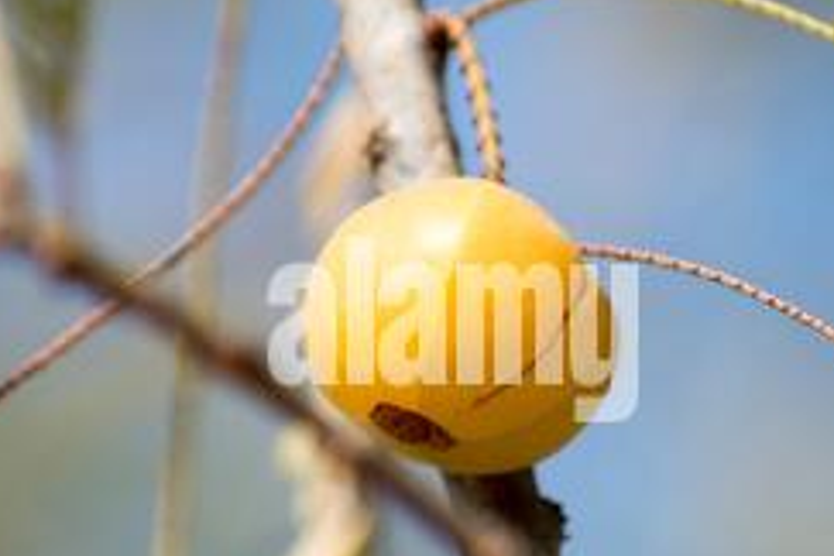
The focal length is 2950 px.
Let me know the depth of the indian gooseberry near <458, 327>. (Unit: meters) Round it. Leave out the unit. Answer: 0.23
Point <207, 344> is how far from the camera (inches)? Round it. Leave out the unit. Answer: 5
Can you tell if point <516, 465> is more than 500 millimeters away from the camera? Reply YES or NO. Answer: NO
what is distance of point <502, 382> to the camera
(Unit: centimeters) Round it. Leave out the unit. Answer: 22
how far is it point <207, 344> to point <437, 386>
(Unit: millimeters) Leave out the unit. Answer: 93
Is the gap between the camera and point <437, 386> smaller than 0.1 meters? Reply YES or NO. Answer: NO
